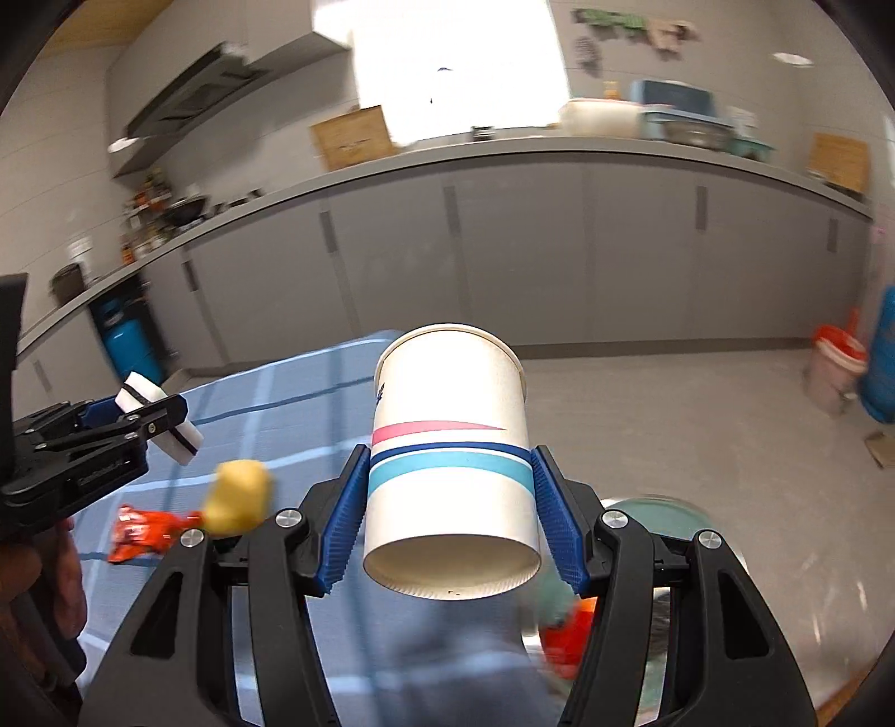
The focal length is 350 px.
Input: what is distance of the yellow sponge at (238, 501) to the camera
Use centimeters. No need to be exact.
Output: Around 22 cm.
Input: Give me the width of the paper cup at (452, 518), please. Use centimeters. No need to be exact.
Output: Around 5 cm.
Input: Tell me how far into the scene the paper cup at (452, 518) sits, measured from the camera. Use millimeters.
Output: Around 82 mm.
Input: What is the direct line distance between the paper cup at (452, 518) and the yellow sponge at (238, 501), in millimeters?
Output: Around 227 mm.
